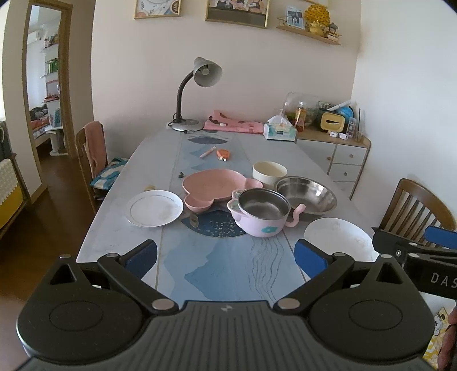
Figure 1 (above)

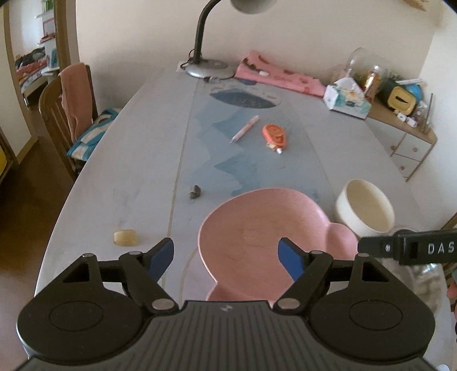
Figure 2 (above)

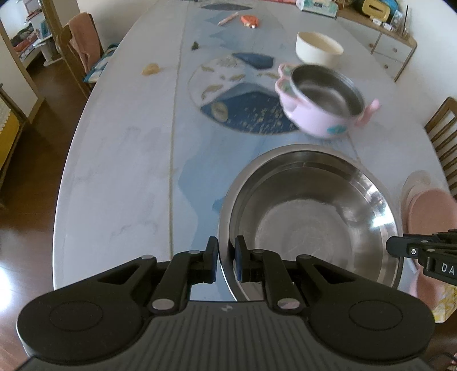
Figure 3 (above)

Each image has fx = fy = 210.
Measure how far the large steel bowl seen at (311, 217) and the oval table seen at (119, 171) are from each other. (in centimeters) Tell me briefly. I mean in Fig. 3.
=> Straight line: 26 centimetres.
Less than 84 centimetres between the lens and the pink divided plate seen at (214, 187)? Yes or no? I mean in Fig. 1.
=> Yes.
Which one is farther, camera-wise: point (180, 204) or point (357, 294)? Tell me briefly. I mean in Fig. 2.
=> Probably point (180, 204).
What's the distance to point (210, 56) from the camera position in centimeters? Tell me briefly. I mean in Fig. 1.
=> Estimated at 113 centimetres.
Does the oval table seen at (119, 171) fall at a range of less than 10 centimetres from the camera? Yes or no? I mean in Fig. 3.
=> No.
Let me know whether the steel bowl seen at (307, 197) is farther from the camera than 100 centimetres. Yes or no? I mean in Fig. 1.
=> No.
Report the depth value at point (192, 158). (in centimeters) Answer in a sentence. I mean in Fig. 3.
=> Point (192, 158) sits about 29 centimetres away.
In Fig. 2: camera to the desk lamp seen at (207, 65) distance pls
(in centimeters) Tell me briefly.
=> Close to 67 centimetres.
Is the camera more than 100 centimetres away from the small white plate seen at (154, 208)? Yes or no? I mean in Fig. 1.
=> No.
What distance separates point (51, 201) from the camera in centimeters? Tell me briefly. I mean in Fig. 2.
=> 108 centimetres or so.
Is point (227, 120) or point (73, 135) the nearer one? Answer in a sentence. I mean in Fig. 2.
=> The nearer one is point (227, 120).
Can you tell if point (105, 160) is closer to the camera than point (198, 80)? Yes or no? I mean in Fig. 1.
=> No.
